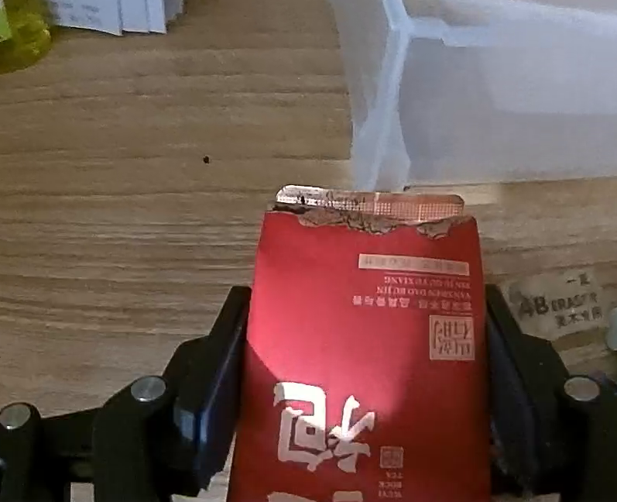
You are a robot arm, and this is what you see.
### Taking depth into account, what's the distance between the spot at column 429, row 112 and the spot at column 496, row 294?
2.4 in.

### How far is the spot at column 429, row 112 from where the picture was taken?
5.4 in.

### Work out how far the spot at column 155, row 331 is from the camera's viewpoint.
5.9 in.

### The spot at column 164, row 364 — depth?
5.6 in.

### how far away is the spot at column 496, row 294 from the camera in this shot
4.3 in.

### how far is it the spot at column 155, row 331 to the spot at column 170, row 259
1.0 in.

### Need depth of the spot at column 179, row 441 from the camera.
3.1 in.

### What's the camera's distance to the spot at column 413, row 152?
6.1 in.

